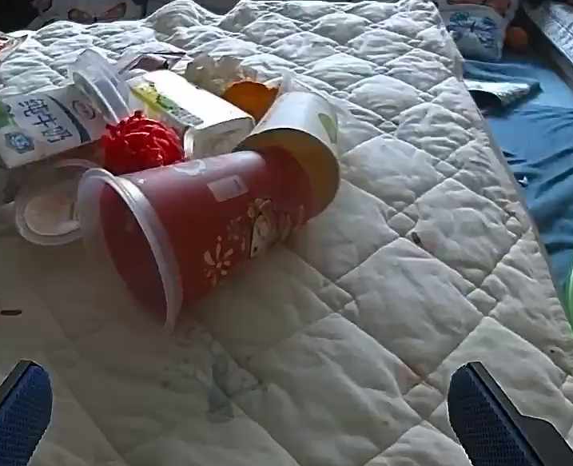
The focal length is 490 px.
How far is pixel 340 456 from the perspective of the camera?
0.203m

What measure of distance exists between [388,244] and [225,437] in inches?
6.24

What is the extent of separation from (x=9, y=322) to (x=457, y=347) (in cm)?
25.5

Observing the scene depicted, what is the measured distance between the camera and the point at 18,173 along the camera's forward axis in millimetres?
283

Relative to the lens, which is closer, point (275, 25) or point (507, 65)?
point (275, 25)

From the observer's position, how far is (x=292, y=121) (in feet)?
0.954

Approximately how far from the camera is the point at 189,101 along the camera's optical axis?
0.357 meters

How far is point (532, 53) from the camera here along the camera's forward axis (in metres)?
1.389

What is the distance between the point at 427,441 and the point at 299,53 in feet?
1.485

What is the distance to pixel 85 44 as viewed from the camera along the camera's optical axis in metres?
0.604

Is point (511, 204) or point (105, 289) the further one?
point (511, 204)

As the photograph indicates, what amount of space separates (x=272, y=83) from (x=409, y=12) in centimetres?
28.0

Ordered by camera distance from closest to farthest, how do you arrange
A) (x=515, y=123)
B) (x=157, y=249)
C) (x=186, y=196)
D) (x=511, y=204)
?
(x=157, y=249)
(x=186, y=196)
(x=511, y=204)
(x=515, y=123)

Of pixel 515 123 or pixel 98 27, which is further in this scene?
pixel 515 123

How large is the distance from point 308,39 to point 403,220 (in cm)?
33.9

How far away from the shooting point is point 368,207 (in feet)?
1.084

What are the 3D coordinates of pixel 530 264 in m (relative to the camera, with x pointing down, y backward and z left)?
(0.020, -0.287, -0.156)

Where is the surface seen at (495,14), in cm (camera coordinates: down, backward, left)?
(-70.1, -139.2, -69.3)

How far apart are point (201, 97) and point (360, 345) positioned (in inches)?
8.77

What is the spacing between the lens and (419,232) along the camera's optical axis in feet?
1.025

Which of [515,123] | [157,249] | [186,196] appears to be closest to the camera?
[157,249]

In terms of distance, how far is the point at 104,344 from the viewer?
0.247 metres

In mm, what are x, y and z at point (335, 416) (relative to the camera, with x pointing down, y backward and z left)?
(85, -217, -23)
